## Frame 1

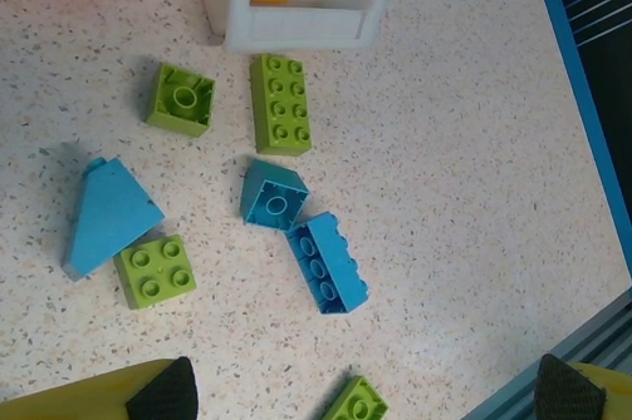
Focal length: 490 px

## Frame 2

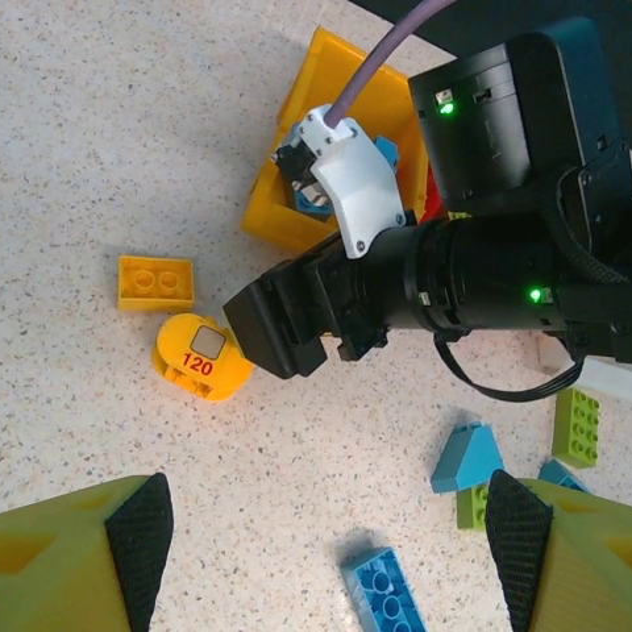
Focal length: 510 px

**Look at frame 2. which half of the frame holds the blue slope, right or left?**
right

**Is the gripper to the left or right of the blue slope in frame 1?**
right

